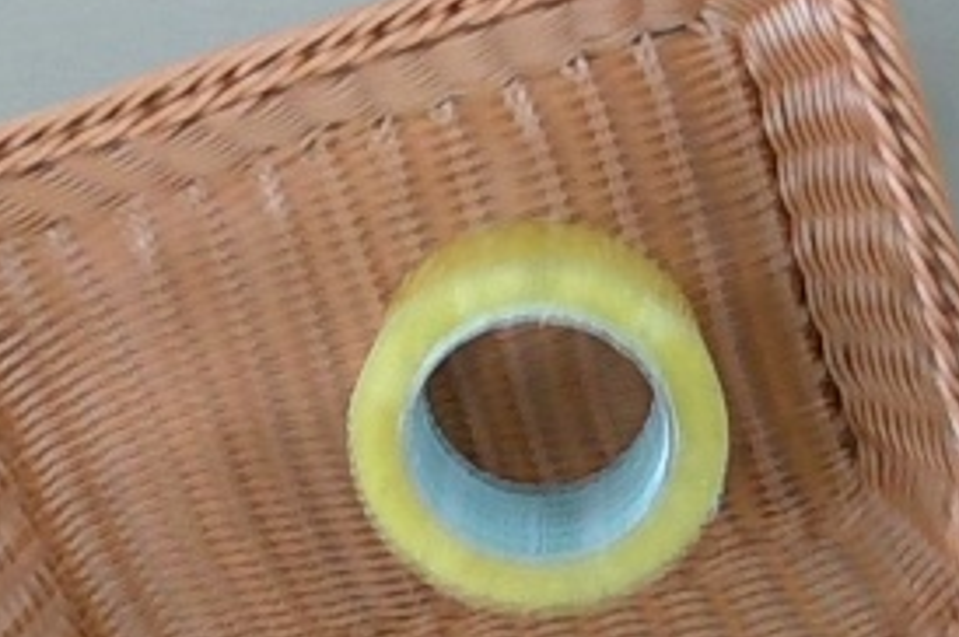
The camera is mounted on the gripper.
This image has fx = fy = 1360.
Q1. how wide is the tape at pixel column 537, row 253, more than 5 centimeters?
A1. Yes

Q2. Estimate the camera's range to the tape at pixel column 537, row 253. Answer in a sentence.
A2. The estimated depth of the tape at pixel column 537, row 253 from the camera is 0.406 meters.

